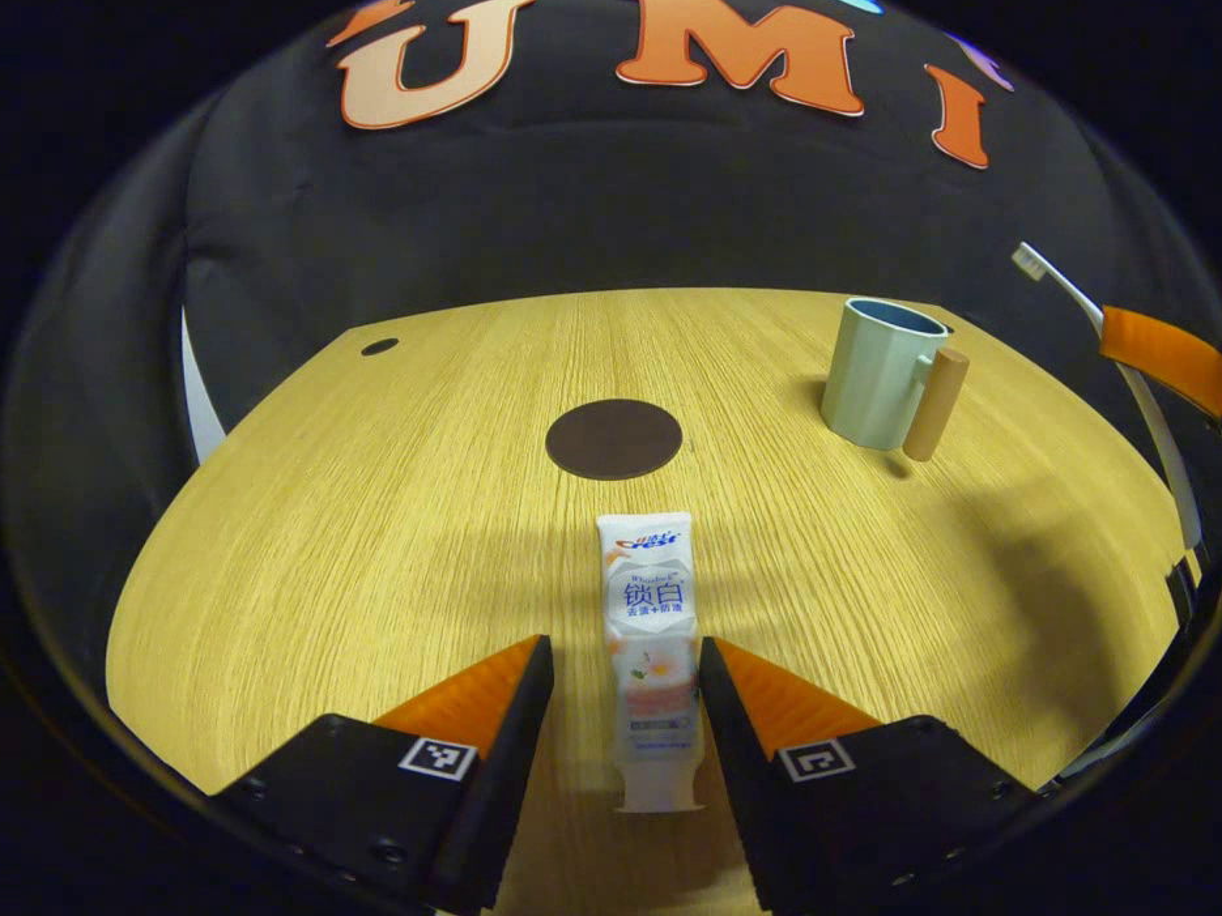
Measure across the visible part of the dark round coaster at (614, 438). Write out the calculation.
Actual size ~ 9.6 cm
Edge pixels: (545, 439), (682, 439)
Size in the image = 682 - 545 = 137 px
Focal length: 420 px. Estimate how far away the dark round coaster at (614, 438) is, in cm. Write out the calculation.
Distance from the camera = focal length * actual size / size in the image = 420 * 9.6 / 137 = 29.4 cm
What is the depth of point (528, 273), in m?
0.585
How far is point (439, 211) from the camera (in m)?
0.471
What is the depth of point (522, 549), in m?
0.216
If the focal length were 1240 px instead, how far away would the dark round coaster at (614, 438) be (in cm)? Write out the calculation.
Distance from the camera = focal length * actual size / size in the image = 1240 * 9.6 / 137 = 86.9 cm
